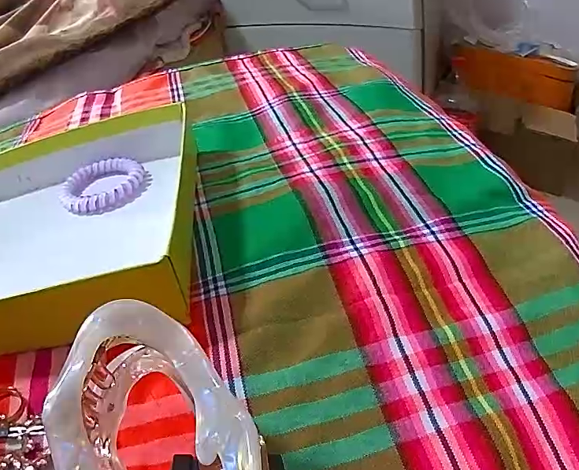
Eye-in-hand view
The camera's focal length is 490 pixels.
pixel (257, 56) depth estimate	42.9 centimeters
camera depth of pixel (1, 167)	27.9 centimeters
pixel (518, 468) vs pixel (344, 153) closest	pixel (518, 468)
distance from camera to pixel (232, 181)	26.2 centimeters
